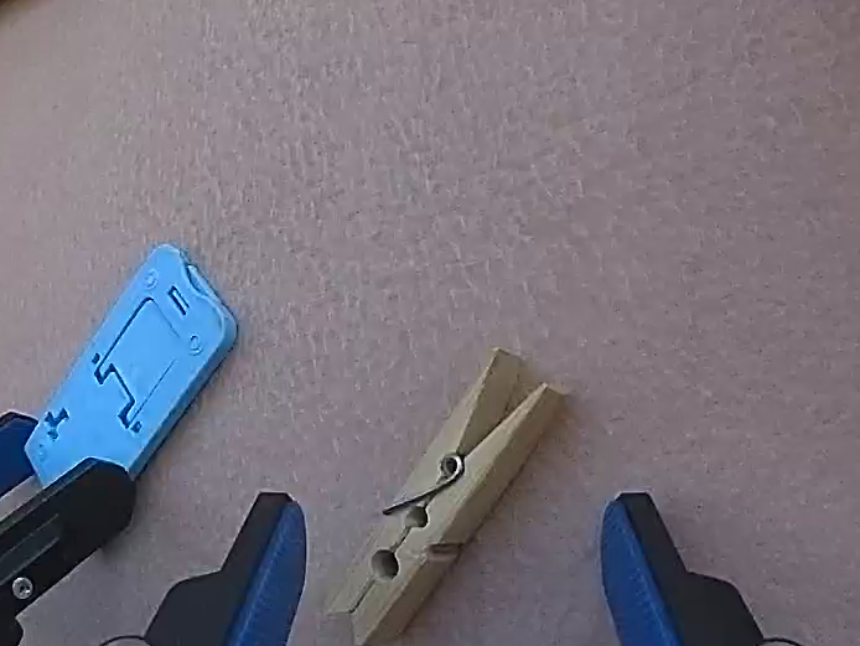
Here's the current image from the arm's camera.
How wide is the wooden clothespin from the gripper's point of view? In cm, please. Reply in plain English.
I'd estimate 1.5 cm.

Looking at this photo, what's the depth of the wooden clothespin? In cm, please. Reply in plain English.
Approximately 13.1 cm.

